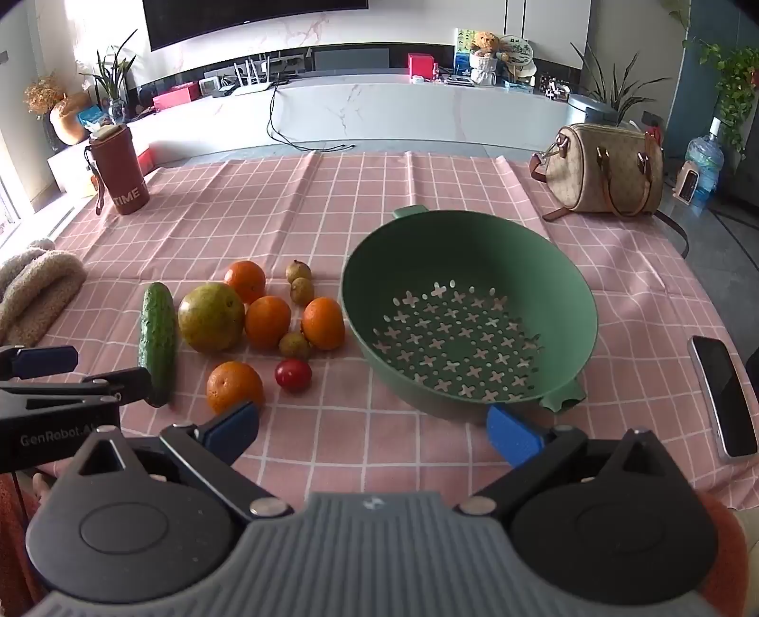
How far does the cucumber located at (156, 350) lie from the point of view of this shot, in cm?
28 centimeters.

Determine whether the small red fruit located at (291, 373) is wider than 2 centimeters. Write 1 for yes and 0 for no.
1

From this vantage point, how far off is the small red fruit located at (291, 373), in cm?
27 centimeters.

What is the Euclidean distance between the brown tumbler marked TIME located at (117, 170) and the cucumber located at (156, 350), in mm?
403 millimeters.

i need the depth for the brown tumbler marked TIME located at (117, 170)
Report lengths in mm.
444 millimeters.

